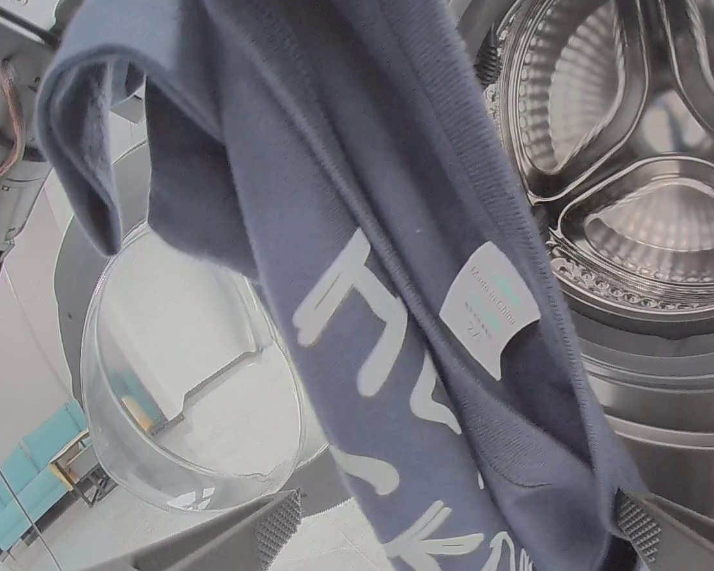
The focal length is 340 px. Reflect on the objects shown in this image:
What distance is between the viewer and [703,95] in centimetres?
22.1

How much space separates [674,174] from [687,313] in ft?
0.77

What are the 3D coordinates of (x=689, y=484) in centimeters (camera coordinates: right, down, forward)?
(27.8, 17.1, 16.4)

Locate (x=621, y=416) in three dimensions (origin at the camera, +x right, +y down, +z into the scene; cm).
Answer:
(22.1, 11.1, 21.4)

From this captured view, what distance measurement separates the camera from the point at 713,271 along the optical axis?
275 millimetres

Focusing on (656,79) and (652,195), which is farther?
(652,195)

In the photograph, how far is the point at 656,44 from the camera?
244 mm

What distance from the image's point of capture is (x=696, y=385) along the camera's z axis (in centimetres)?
14.9

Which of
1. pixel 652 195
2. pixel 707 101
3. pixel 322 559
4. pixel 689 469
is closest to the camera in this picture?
pixel 689 469

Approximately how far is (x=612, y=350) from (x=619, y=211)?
0.986ft

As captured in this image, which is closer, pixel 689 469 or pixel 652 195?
pixel 689 469

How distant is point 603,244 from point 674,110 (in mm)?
223

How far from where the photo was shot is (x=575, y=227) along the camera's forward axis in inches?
18.03

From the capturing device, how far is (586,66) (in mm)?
342

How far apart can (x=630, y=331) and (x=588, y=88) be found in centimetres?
34.7

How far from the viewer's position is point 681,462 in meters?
0.17

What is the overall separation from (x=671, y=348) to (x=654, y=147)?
0.29 m

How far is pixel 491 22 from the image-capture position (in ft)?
0.67

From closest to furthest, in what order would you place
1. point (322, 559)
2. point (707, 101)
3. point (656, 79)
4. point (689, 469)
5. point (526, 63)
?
point (689, 469)
point (707, 101)
point (656, 79)
point (526, 63)
point (322, 559)

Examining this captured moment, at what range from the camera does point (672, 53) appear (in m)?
0.23

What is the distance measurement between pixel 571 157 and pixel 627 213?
0.12 meters

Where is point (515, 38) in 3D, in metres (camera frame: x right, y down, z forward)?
(0.206, -0.377, 0.403)

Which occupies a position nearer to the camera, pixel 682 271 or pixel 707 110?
pixel 707 110
